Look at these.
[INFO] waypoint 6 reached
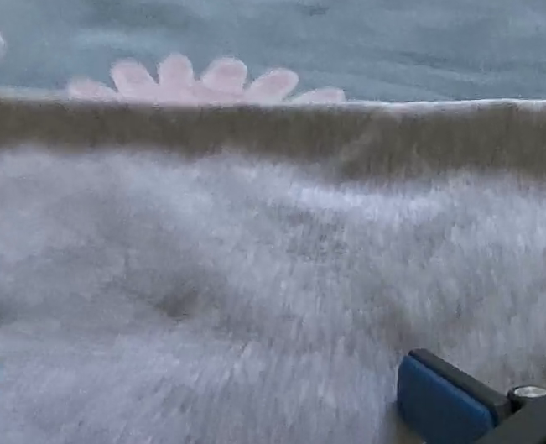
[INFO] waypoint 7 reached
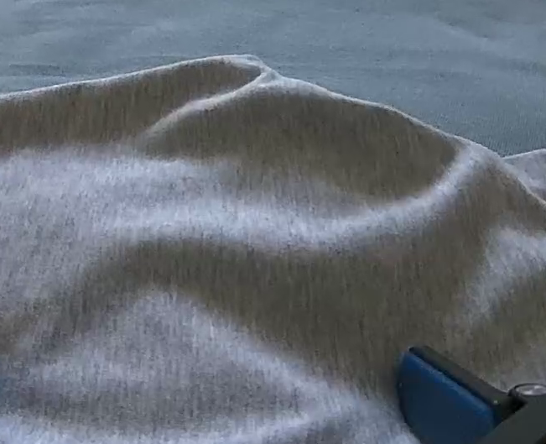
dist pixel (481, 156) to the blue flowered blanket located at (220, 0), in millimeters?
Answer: about 206 millimeters
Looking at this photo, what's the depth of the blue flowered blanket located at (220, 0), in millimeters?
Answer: about 340 millimeters
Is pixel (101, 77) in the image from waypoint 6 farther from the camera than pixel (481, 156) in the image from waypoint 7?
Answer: yep
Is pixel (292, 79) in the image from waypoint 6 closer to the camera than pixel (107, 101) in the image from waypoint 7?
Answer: nope
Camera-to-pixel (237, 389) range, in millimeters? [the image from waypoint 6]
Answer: about 159 millimeters
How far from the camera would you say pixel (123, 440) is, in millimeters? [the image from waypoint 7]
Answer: about 118 millimeters
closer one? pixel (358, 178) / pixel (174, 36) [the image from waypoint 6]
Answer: pixel (358, 178)
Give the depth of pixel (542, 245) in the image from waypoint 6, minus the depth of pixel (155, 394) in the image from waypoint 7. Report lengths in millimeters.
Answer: 50 millimeters
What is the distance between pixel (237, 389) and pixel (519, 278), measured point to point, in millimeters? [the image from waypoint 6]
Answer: about 85 millimeters
